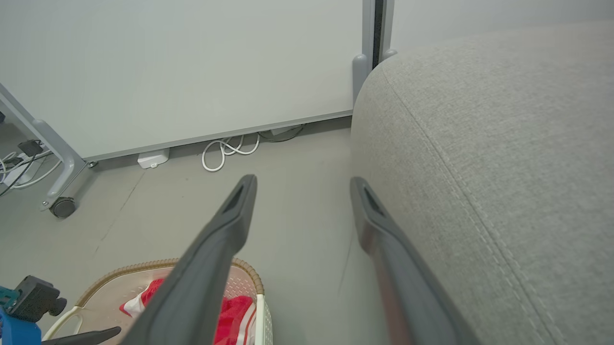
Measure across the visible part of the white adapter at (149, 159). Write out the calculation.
Physical size ≈ 10.0 cm
Edges: (138, 162), (168, 156)
Size in the image = √((168 - 138)² + (162 - 156)²) = 31 px
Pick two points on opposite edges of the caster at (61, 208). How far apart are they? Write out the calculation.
Physical size ≈ 6.8 cm
Edges: (55, 215), (72, 198)
Size in the image = √((72 - 55)² + (215 - 198)²) = 24 px
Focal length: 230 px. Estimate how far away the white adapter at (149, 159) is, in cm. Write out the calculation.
Depth = focal length · physical size / size in the image = 230 · 10.0 / 31 = 74.2 cm
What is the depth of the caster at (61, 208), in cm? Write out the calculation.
Depth = focal length · physical size / size in the image = 230 · 6.8 / 24 = 65.2 cm
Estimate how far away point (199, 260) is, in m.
0.066
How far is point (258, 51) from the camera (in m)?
0.591
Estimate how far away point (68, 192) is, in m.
0.776
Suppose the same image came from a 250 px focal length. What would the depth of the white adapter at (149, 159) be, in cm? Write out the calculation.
Depth = focal length · physical size / size in the image = 250 · 10.0 / 31 = 80.6 cm
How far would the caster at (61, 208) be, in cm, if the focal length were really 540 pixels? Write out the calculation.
Depth = focal length · physical size / size in the image = 540 · 6.8 / 24 = 153.0 cm
